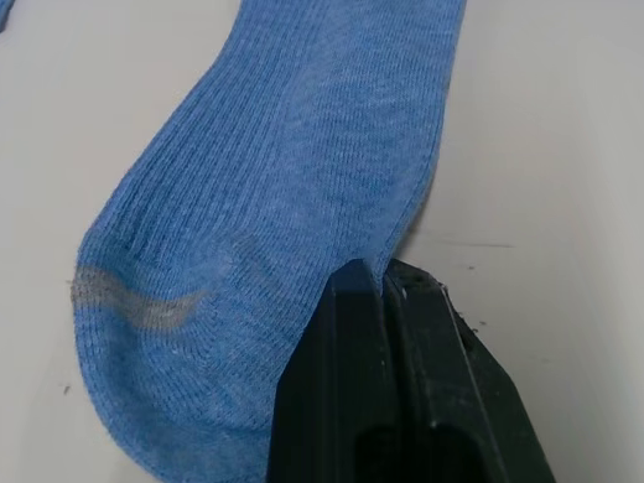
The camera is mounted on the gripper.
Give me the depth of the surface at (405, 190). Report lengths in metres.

0.102 metres.

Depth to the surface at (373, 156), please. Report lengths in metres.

0.108 metres.

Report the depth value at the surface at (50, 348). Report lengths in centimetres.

10.8 centimetres.

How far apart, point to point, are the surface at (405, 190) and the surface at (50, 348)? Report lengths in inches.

3.3 inches.

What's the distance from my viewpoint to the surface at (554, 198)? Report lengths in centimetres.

9.9 centimetres.

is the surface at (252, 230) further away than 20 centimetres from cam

No.

